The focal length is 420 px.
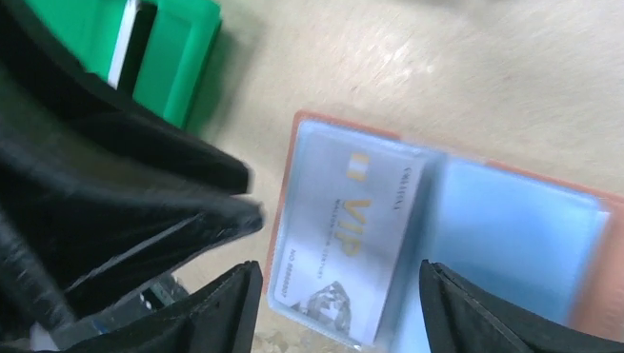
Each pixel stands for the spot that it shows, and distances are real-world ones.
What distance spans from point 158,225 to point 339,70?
0.371 feet

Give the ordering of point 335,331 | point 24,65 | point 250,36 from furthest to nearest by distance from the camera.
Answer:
point 250,36 > point 335,331 > point 24,65

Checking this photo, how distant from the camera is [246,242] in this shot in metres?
0.25

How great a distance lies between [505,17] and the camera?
0.16 metres

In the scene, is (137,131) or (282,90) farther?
(282,90)

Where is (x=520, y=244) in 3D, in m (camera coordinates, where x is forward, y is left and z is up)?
(0.141, -0.074, -0.024)

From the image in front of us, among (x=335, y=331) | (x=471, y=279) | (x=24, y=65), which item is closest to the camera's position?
(x=24, y=65)

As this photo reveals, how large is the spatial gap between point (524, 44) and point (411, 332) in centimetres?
12.5

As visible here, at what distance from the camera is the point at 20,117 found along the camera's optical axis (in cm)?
10.1

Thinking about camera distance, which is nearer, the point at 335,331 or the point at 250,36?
the point at 335,331

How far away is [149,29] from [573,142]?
0.682 feet

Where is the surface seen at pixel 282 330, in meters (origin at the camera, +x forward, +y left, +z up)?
(0.237, 0.017, -0.088)

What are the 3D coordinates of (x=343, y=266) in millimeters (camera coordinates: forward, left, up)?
(184, -14, -41)

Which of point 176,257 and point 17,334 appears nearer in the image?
point 17,334

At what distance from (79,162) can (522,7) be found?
0.528 feet

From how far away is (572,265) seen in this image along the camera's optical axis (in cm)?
13.1

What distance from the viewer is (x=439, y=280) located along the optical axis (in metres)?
0.12

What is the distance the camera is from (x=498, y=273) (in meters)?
0.15

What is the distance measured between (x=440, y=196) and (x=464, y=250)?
23 mm

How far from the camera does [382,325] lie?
178mm

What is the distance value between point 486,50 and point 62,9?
12.39 inches

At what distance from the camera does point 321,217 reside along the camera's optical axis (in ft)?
0.62

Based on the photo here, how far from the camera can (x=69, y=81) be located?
13.5 cm
